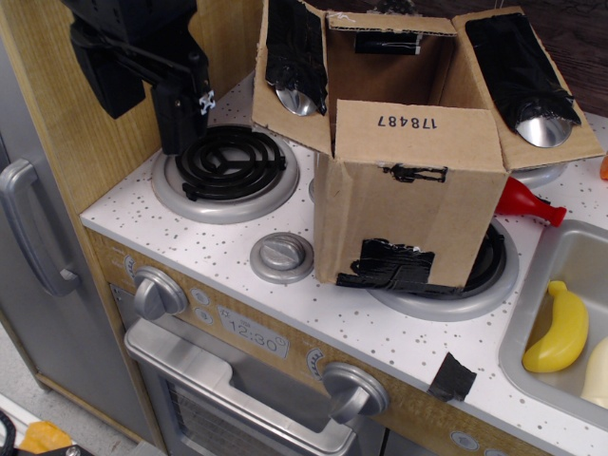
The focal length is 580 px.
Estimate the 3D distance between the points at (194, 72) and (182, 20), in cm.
4.0
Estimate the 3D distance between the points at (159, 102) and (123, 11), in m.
0.045
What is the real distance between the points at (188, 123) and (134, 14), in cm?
6.5
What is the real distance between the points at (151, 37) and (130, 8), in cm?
1.9
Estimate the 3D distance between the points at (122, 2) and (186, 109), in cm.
5.8
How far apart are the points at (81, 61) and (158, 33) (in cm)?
5.9
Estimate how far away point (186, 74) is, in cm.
28.3
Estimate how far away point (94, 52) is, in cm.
31.1
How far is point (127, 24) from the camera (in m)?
0.271
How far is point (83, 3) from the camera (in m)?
0.303
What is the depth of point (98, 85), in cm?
32.5
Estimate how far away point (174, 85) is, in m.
0.283
